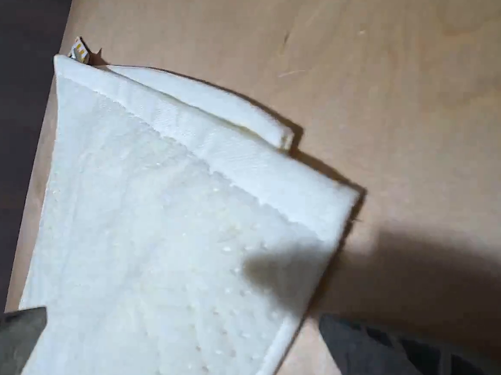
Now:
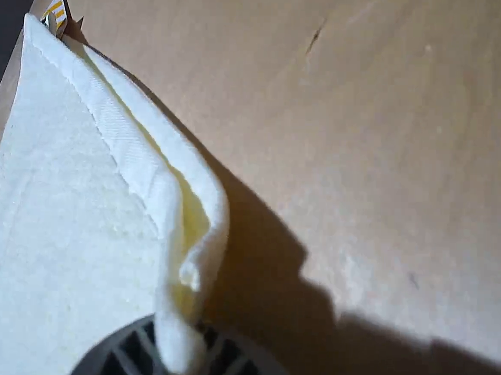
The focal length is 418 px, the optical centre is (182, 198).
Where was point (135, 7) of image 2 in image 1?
[150, 37]
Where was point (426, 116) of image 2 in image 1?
[364, 80]
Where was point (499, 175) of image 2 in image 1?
[415, 111]
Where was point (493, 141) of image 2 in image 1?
[409, 88]
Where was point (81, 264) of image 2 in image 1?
[137, 249]
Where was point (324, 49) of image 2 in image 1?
[292, 46]
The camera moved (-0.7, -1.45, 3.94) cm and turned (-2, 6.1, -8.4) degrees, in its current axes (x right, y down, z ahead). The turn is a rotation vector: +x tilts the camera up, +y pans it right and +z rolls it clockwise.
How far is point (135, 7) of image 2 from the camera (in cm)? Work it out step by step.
Same point in image 1: (150, 37)
Lens distortion: small
Without the rotation = (150, 37) rotated by (2, -6.1, 8.4) degrees = (130, 12)
Disparity in x = 130 - 135 = -5 px, too small to triangulate
Depth by eye ≈ 22.0 cm
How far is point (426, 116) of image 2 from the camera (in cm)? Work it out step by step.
Same point in image 1: (364, 80)
Lens distortion: too large to triangulate
Depth by eye ≈ 8.8 cm
